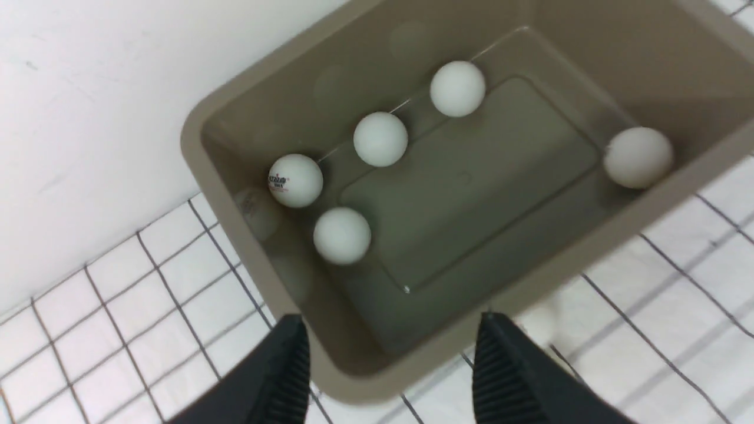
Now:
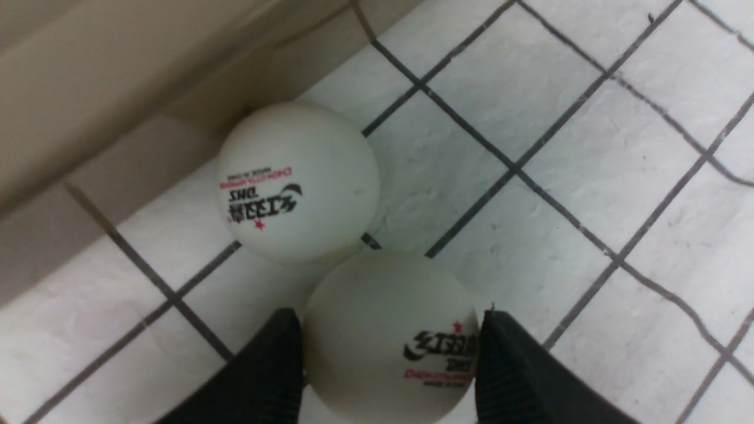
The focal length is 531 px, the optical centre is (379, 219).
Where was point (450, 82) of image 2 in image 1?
[595, 272]
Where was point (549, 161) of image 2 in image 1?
[644, 317]
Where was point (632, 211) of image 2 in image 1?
[686, 348]
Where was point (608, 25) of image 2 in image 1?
[686, 244]
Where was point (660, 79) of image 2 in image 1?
[713, 278]
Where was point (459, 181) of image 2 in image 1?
[596, 324]
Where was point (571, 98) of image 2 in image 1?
[660, 285]
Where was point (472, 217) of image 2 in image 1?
[601, 342]
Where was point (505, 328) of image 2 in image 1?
on the gripper
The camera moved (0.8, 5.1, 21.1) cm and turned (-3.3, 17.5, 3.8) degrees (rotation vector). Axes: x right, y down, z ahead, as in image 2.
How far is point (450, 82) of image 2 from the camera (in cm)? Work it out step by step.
In image 1: (595, 272)
Lens distortion: small
With the camera's turn undone = (595, 272) rotated by (3.3, -17.5, -3.8) degrees = (423, 230)
Disparity in y = 230 - 82 = 148 px
Pixels from centre = 230 - 219 = 11 px
Depth = (focal length * move down - pixels from centre * move ahead) / disparity = (531 * 5.1 - 11 * 21.1) / 148 = (2708.1 - 232.1) / 148 = 2476 / 148 = 16.7 cm
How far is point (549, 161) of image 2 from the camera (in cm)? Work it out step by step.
In image 1: (644, 317)
Lens distortion: small
With the camera's turn undone = (644, 317) rotated by (3.3, -17.5, -3.8) degrees = (466, 267)
Disparity in y = 267 - 161 = 106 px
Pixels from centre = 267 - 219 = 48 px
Depth = (focal length * move down - pixels from centre * move ahead) / disparity = (531 * 5.1 - 48 * 21.1) / 106 = (2708.1 - 1012.8) / 106 = 1695.3 / 106 = 16.0 cm
